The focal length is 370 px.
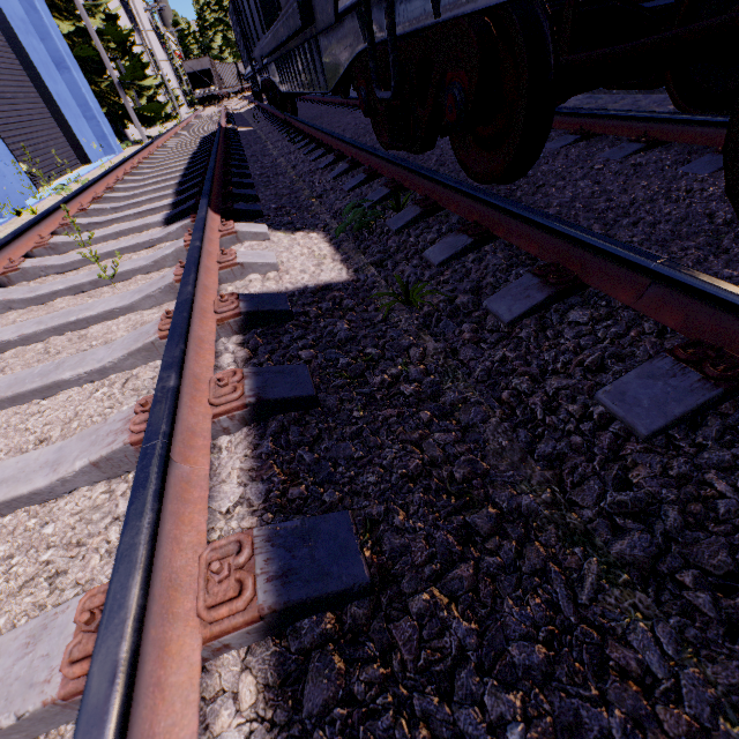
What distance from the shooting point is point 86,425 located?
1745 mm

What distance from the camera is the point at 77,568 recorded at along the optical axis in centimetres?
117

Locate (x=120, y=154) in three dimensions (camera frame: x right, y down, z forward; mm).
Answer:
(-10159, -8792, 15086)

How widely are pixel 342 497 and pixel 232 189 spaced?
4416 millimetres

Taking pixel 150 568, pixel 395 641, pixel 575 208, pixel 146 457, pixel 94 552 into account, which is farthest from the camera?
pixel 575 208

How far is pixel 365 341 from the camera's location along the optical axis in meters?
1.96

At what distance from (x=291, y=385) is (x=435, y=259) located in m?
1.39

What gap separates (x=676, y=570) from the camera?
0.95 m

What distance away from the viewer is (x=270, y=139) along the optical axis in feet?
31.4

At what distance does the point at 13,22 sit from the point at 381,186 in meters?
15.6

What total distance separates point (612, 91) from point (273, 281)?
7080 mm

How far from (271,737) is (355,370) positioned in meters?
1.26

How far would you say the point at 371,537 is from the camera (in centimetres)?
110

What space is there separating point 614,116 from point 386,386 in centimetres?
391

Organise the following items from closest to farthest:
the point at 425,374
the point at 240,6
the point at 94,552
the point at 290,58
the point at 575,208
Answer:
the point at 94,552
the point at 425,374
the point at 575,208
the point at 290,58
the point at 240,6

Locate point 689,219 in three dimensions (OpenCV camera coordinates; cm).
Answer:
(185, -86, 214)

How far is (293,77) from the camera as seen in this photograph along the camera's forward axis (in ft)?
22.1

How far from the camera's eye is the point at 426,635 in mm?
897

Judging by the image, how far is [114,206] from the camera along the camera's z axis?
539 cm

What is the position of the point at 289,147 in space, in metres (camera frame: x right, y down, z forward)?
(-1.67, -4.63, 7.70)

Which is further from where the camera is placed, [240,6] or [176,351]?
[240,6]

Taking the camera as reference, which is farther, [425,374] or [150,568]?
[425,374]

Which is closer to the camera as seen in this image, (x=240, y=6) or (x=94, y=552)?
(x=94, y=552)
